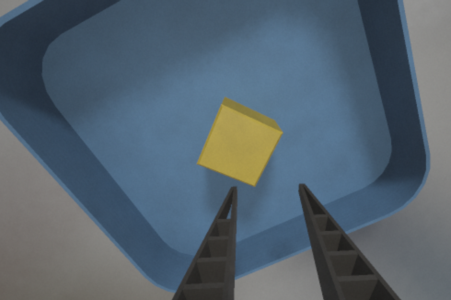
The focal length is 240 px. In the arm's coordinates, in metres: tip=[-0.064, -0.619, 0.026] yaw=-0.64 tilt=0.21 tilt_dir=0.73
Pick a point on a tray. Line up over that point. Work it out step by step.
Tray: pixel (164, 92)
Where the gripper would land: (262, 166)
Offset right in the picture ~ -0.068 m
Offset up in the picture ~ 0.046 m
Picture right, in the arm's axes = (cos(yaw), sin(yaw)) = (cos(-0.64), sin(-0.64)) = (0.802, -0.597)
Picture up, in the arm's axes = (-sin(yaw), cos(yaw)) = (0.597, 0.802)
Move = offset right * picture right + offset up * picture up = -0.068 * (0.802, -0.597) + 0.046 * (0.597, 0.802) = (-0.027, 0.077) m
New position = tip + move = (-0.064, -0.619) + (-0.027, 0.077) = (-0.091, -0.542) m
Length of the move = sqrt((-0.027)**2 + 0.077**2) = 0.082 m
Lined up before moving (within 0.02 m)? 0.082 >= 0.02, so no
